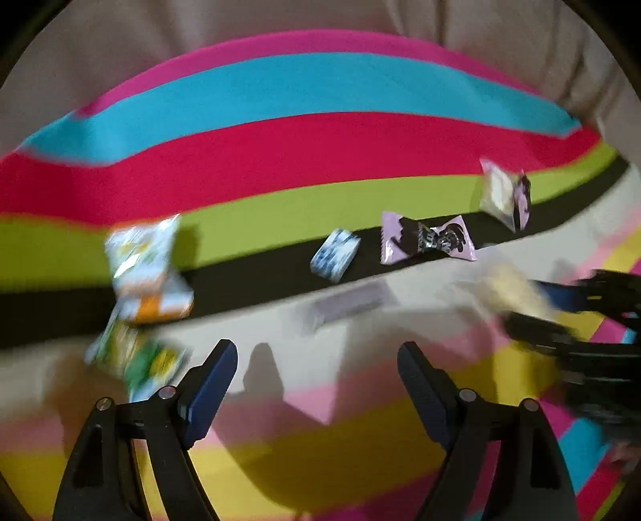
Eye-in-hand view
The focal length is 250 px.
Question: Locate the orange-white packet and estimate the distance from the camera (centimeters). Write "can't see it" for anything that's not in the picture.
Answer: <148, 268>, 12.7 centimetres

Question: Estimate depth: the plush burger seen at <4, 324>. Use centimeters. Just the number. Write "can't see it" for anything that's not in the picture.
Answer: can't see it

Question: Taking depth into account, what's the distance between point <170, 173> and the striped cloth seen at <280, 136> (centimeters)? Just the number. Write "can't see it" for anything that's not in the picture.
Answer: 9.2

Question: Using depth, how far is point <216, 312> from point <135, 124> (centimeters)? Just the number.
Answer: 17.2

